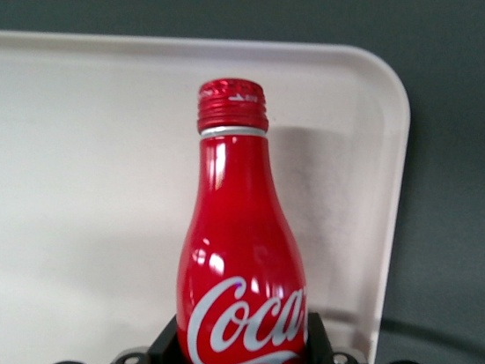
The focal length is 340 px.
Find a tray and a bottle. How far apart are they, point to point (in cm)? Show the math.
Tray: at (89, 137), depth ≈ 20.8 cm
Bottle: at (241, 315), depth ≈ 10.3 cm
Difference across the image ≈ 12.7 cm
Depth difference = 20.8 − 10.3 = 10.5 cm
Total distance = √(difference across the image² + depth difference²) = √(12.7² + 10.5²) = 16.5 cm
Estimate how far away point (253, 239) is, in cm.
10.7
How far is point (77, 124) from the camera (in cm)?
21.0
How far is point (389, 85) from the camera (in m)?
0.174
